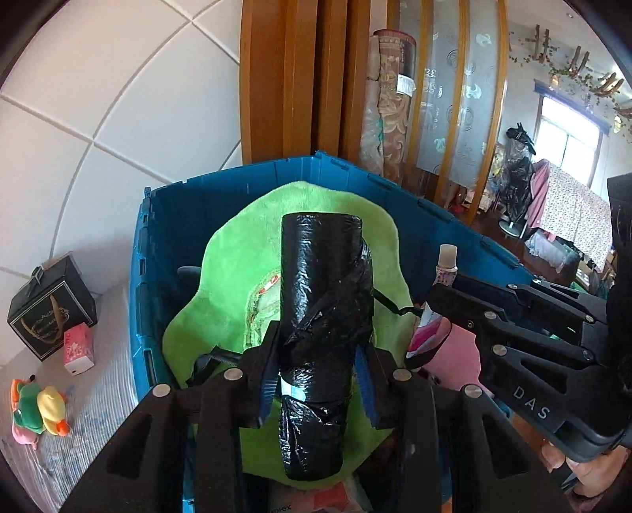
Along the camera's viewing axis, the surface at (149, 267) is 22.0 cm out.
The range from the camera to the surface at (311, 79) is 59.1 cm.
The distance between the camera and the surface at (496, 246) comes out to 28.0 cm.
